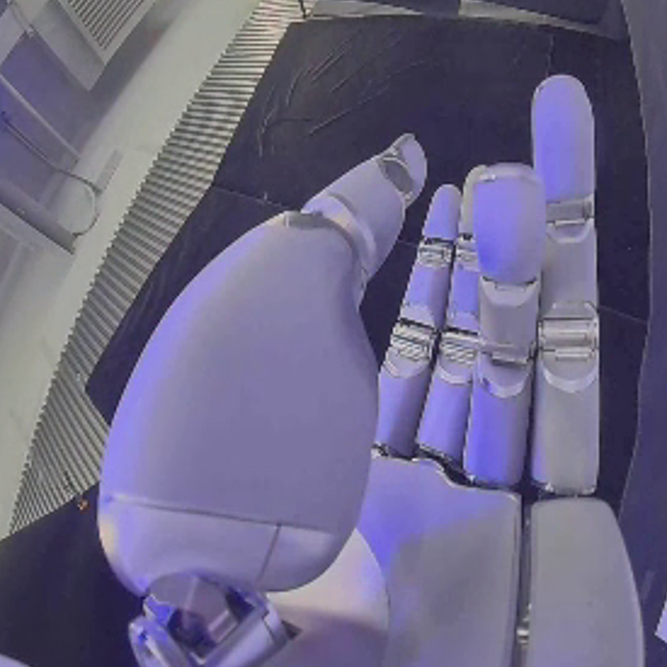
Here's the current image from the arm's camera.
Question: the depth at point (98,258)?
A) 0.61 metres
B) 2.76 metres
C) 1.29 metres
D) 5.87 metres
Answer: C

Question: What is the distance between the camera and point (202,132)?
A) 0.52 metres
B) 0.25 metres
C) 1.12 metres
Answer: C

Question: Depth reading at point (386,1)?
A) 0.51 metres
B) 0.84 metres
Answer: B

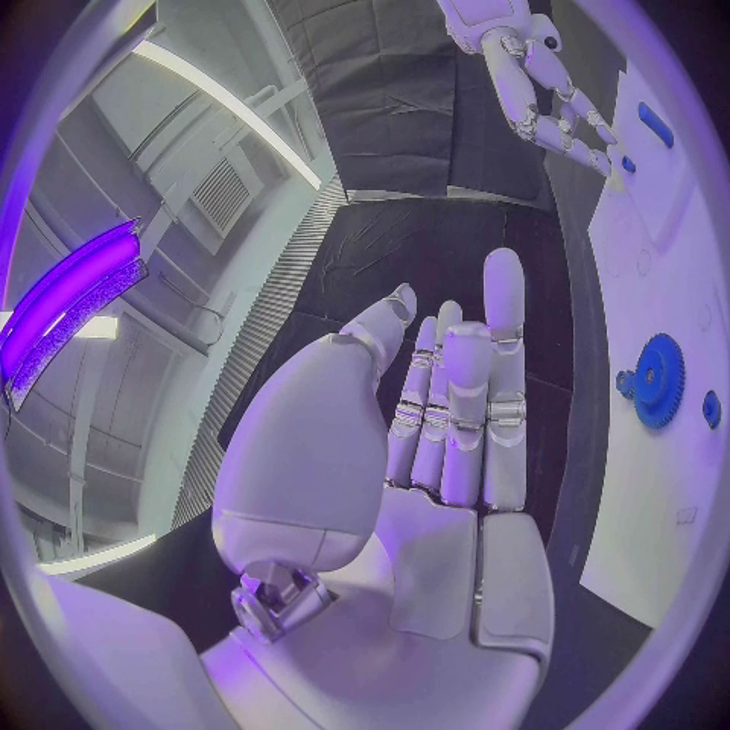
Question: the depth at point (324,286)?
A) 0.44 metres
B) 1.39 metres
C) 0.94 metres
D) 0.64 metres
Answer: C

Question: What is the distance between the camera and point (297,161)?
A) 0.35 metres
B) 1.20 metres
C) 0.19 metres
D) 0.64 metres
Answer: B

Question: Depth reading at point (478,256)?
A) 0.71 metres
B) 1.06 metres
Answer: A

